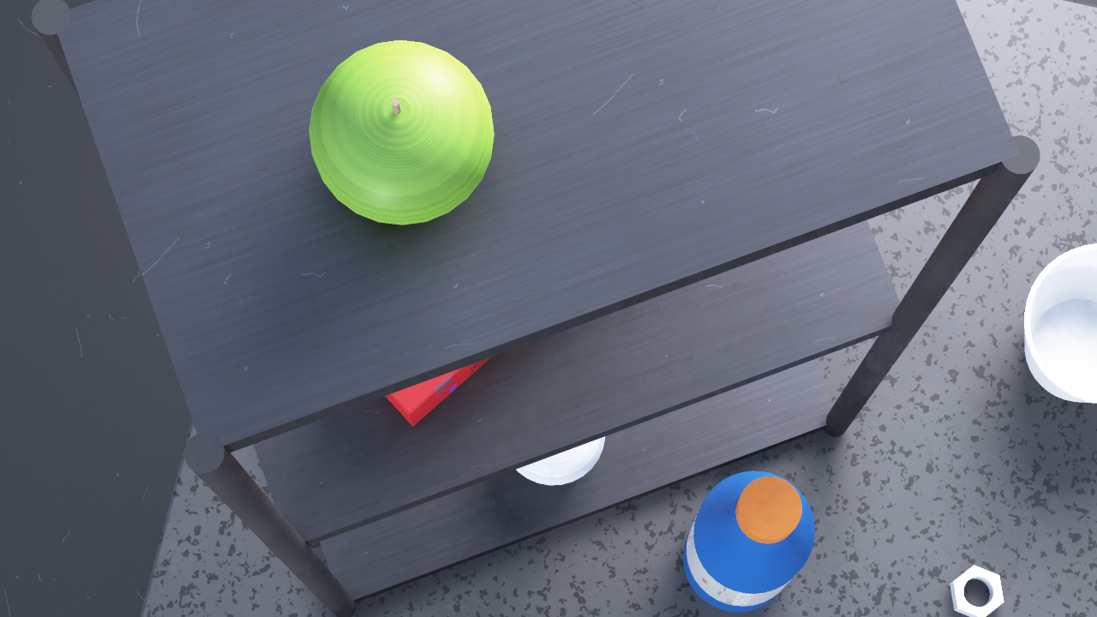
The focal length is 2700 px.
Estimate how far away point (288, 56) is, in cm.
91.8
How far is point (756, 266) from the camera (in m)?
1.206
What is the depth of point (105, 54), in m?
0.918
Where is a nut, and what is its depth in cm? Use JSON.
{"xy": [992, 585], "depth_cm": 147.8}
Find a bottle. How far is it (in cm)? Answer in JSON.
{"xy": [748, 541], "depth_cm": 129.4}
